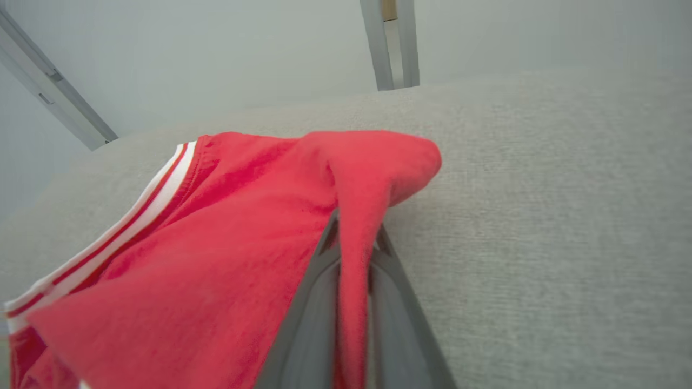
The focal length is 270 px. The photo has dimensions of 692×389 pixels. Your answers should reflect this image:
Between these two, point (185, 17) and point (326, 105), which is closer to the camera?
point (326, 105)

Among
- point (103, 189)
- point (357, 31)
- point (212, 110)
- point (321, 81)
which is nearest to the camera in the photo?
point (103, 189)

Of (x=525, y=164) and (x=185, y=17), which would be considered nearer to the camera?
(x=525, y=164)

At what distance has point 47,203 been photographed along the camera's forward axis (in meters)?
0.344

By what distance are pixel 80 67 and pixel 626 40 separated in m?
1.333

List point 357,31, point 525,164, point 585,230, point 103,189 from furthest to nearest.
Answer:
point 357,31 → point 103,189 → point 525,164 → point 585,230

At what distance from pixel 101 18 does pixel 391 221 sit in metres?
0.916

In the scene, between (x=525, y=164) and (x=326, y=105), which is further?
(x=326, y=105)

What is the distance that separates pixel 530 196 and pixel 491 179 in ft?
0.075

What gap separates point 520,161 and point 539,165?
11mm

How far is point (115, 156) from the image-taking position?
394 millimetres

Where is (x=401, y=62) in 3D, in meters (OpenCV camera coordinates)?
(0.120, -0.281, 0.570)

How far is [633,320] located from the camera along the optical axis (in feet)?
0.320

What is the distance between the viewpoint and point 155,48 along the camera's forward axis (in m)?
0.666

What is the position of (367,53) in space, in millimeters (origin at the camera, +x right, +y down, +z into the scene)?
(47, -301, 569)

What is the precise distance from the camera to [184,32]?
0.620 meters

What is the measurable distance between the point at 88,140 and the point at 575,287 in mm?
1226

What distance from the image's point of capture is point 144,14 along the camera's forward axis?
1.989ft

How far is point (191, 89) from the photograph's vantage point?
73.7cm

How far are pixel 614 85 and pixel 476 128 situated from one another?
0.124 metres

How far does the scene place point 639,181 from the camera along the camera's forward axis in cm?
13.7

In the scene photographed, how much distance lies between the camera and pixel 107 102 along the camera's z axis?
33.26 inches

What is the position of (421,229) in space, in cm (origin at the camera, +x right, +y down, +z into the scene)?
(4.3, 2.0, 15.1)
